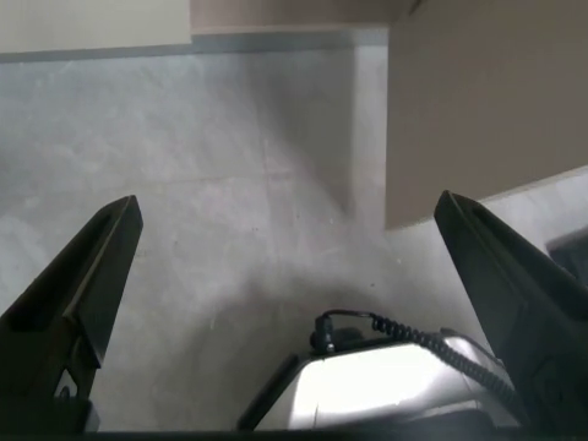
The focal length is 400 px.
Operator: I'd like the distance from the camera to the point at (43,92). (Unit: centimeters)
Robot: 74.6 cm
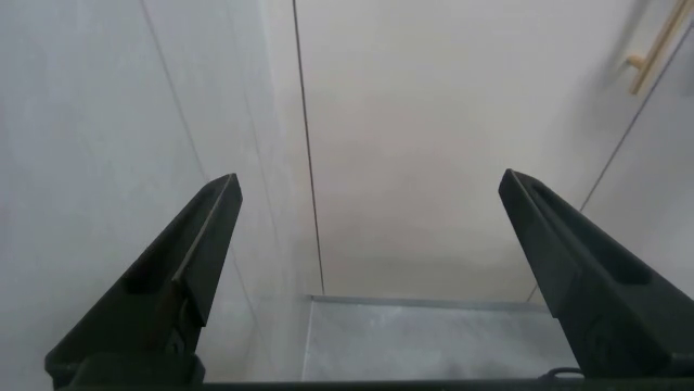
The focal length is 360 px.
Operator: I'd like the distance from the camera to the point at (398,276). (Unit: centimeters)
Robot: 64.6 cm
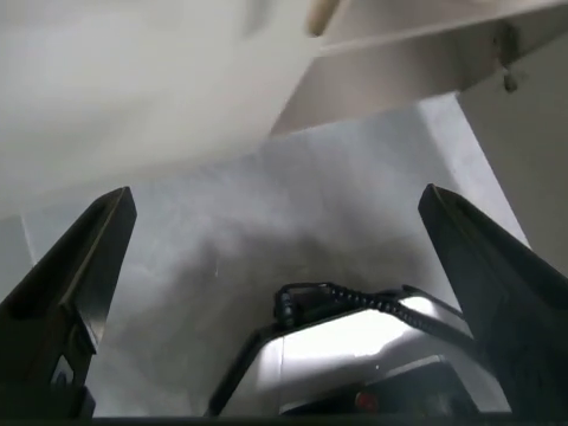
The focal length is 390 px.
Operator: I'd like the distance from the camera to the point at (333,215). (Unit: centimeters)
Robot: 78.4 cm
